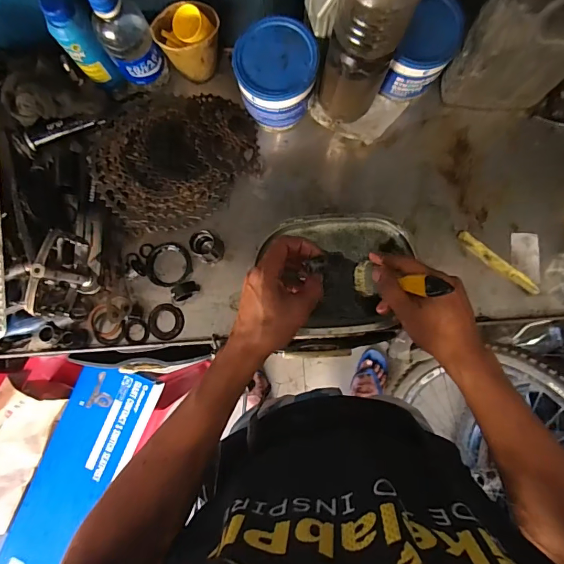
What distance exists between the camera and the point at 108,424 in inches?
35.90

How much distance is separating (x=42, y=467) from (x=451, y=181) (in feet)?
3.279

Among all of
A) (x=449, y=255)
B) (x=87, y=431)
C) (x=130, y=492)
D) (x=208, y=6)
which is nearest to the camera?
(x=130, y=492)

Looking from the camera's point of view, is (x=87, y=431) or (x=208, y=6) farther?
(x=87, y=431)

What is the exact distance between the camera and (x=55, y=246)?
1.526ft

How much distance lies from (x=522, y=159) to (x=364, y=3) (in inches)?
13.30

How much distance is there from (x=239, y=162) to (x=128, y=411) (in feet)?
2.030

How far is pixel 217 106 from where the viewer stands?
58.6cm

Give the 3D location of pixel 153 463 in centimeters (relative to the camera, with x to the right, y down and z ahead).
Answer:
(-11.9, 16.8, 38.6)

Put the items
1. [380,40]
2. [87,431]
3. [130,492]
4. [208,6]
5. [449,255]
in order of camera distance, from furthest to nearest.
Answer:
[87,431]
[449,255]
[208,6]
[380,40]
[130,492]

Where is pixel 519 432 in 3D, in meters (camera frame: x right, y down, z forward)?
(0.220, 0.139, 0.386)

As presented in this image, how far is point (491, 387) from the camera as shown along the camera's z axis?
40.8 centimetres

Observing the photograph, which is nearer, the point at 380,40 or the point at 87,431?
the point at 380,40

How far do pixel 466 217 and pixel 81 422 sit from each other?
0.870 metres

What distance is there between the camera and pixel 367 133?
0.574m

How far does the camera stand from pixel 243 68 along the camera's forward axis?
1.655ft

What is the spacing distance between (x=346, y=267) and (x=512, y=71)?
303mm

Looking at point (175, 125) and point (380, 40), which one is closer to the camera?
point (380, 40)

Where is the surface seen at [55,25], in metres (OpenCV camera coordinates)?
(-0.256, -0.290, 0.475)

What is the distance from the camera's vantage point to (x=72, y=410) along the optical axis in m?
0.922

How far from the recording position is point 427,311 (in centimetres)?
44.1

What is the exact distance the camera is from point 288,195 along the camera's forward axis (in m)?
0.592

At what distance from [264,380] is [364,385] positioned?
1.037 ft
